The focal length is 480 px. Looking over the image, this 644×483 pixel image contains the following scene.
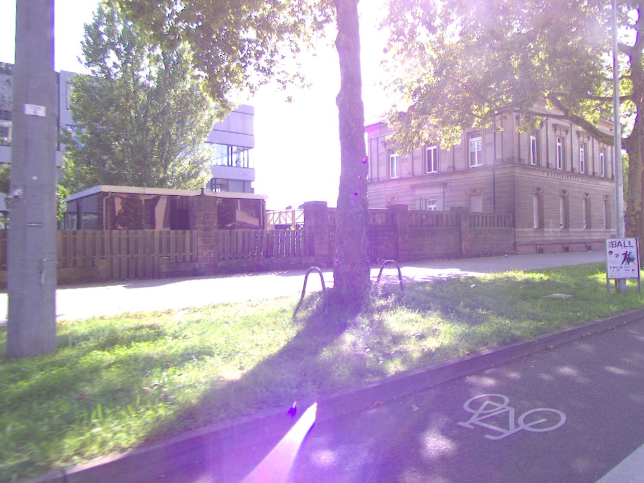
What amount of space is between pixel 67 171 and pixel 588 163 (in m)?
34.3

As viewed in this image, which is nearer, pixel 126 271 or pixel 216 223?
pixel 126 271

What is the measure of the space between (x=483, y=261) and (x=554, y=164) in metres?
13.2

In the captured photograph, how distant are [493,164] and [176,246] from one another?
20.3 m

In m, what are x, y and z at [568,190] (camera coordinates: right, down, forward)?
(16.42, -3.30, 31.08)

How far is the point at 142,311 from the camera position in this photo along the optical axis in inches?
340

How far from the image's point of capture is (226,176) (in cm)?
5364

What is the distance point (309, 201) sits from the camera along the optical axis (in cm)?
1870

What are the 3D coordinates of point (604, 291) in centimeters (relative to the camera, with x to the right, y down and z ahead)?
(618, 104, 1022)

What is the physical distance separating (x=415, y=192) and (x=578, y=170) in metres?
11.1

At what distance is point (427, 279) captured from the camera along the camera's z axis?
45.3 ft

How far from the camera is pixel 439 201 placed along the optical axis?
32.0 meters

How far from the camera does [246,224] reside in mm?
18189

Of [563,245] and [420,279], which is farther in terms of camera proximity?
[563,245]

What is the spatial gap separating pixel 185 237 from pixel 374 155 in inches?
945

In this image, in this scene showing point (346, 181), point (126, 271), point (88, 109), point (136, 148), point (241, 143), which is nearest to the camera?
point (346, 181)

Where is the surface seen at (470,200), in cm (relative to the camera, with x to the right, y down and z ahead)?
(954, -256, 3022)

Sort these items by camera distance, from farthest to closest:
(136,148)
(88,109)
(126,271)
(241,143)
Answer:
(241,143), (88,109), (136,148), (126,271)

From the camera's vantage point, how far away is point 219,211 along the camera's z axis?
1755cm

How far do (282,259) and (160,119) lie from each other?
11844 mm

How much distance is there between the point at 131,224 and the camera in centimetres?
1573

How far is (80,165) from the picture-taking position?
2542cm

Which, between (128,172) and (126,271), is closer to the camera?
(126,271)
